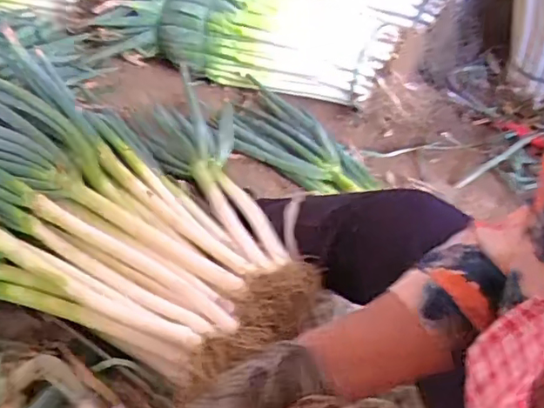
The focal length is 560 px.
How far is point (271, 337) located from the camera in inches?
26.81

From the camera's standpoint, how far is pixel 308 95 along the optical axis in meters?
1.330

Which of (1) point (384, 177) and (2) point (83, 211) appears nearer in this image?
(2) point (83, 211)

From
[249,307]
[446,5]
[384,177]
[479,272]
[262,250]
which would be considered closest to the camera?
[479,272]

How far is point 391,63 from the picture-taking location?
119.1cm

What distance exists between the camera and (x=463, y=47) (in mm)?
1398

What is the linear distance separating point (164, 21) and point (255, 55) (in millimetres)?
258

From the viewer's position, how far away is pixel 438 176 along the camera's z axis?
1150 mm

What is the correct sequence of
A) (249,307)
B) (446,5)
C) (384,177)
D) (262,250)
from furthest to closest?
(446,5)
(384,177)
(262,250)
(249,307)

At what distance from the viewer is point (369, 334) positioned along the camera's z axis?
42.5 centimetres

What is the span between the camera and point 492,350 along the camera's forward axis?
1.159 feet

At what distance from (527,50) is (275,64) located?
57.4cm

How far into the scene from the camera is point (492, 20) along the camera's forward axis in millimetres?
1342

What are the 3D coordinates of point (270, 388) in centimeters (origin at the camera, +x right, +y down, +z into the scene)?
(-0.2, 11.6, 36.1)

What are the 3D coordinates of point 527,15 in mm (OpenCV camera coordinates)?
(559, -416, 1245)

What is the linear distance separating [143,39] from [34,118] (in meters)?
0.590

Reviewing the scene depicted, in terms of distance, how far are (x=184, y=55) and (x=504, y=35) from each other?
2.560 feet

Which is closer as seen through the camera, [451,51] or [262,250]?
[262,250]

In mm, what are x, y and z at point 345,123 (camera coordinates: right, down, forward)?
(165, -185, 1280)

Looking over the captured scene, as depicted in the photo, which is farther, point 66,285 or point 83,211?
point 83,211

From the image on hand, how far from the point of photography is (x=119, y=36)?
1.456 m

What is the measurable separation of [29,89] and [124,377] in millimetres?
519

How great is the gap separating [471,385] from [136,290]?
0.477m
